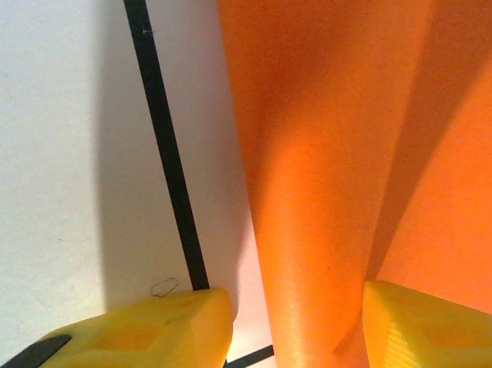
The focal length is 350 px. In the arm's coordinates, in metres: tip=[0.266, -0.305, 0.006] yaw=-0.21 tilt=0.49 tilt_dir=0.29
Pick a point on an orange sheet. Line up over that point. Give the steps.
Orange sheet: at (363, 57)
Going straight down, the gripper lands at: (289, 297)
Offset right in the picture ≈ 0.019 m
Offset up in the picture ≈ 0.061 m
Picture right, in the arm's axes = (cos(yaw), sin(yaw)) = (cos(-0.21), sin(-0.21)) = (0.978, -0.208)
Picture up, in the arm's axes = (-sin(yaw), cos(yaw)) = (0.208, 0.978)
Move = offset right · picture right + offset up · picture up = 0.019 · (0.978, -0.208) + 0.061 · (0.208, 0.978) = (0.031, 0.056) m
Target = tip + move = (0.266, -0.305) + (0.031, 0.056) = (0.297, -0.249) m
Length of the move = √(0.031² + 0.056²) = 0.064 m
Lined up already (within 0.02 m)? 0.064 ≥ 0.02, so no
